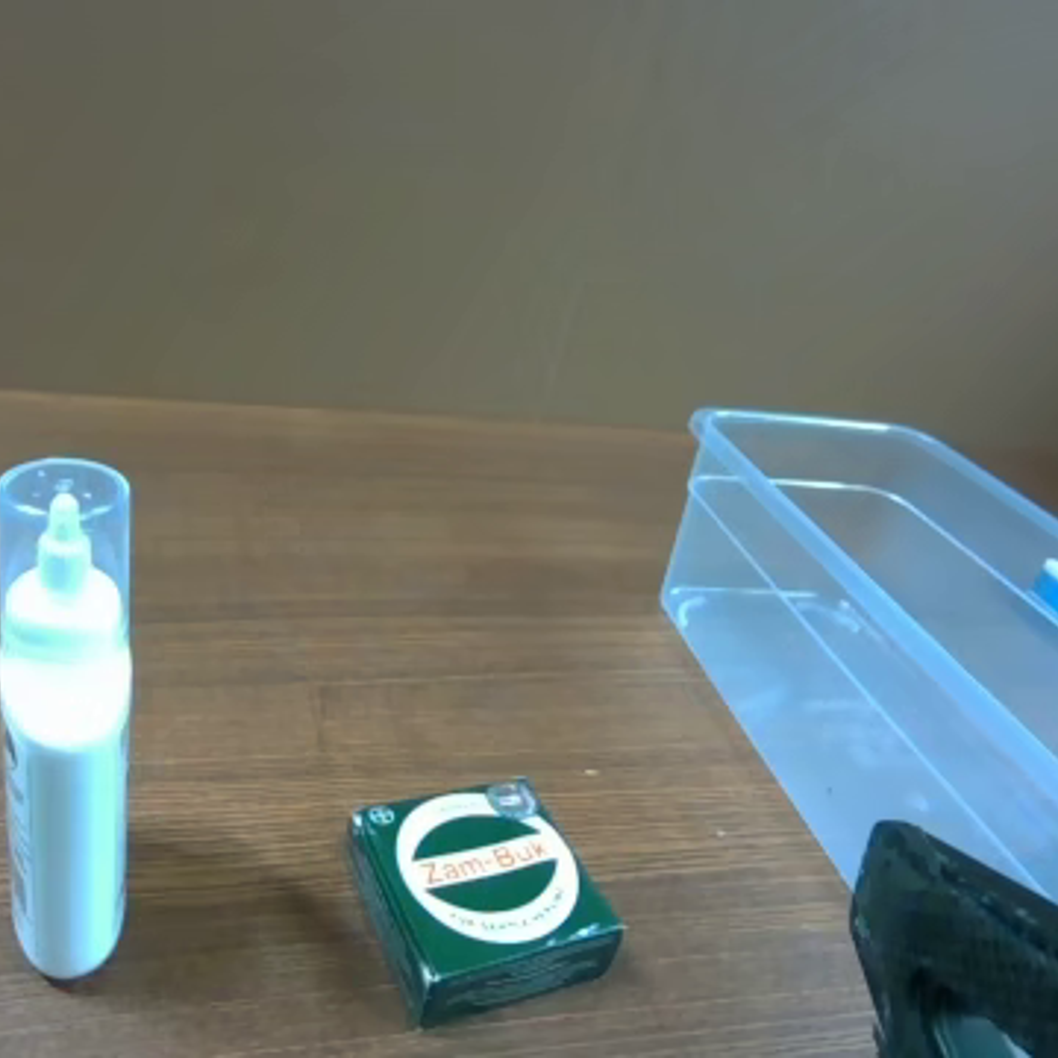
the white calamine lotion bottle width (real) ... 27 millimetres
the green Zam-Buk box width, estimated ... 65 millimetres
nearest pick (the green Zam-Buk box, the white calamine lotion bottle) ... The white calamine lotion bottle
